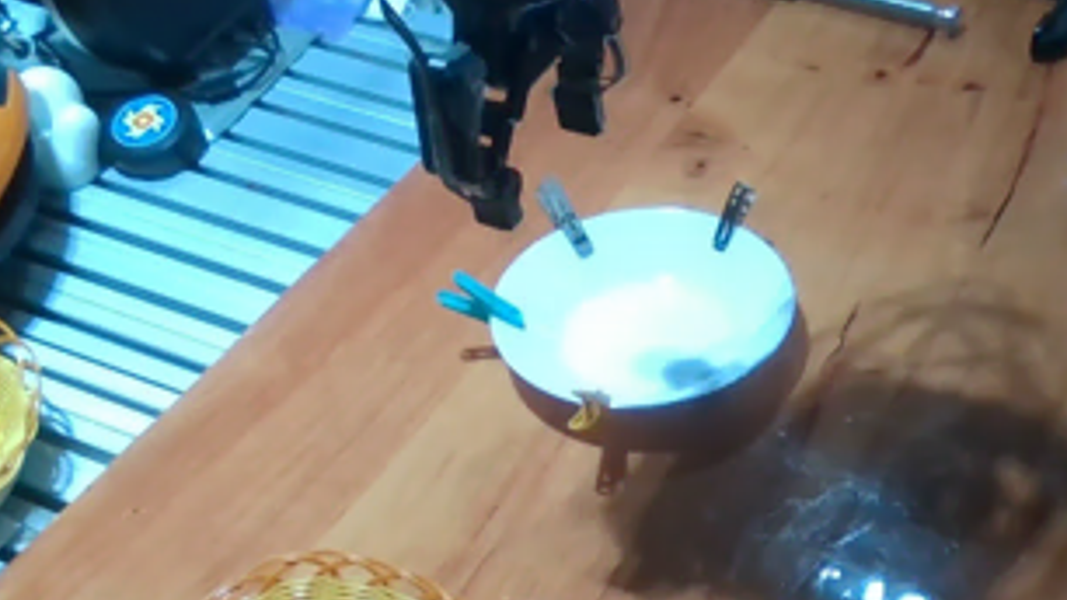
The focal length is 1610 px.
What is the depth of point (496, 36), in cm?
73.6
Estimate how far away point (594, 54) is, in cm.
81.6
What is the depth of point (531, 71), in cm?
76.0
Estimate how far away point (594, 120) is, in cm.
84.7
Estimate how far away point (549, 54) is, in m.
0.780
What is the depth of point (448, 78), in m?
0.714
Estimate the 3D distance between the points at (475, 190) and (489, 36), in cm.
7.8
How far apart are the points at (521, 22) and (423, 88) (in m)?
0.060
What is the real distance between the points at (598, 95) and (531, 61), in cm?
8.6
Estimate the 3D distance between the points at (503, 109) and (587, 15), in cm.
10.5
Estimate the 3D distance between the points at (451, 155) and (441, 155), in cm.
0.5
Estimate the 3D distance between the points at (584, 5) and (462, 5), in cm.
12.1
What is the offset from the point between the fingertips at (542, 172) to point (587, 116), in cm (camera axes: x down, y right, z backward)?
-3.3, 2.2, -1.8
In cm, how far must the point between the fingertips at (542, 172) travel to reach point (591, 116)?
4.4
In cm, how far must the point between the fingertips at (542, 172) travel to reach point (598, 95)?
5.0
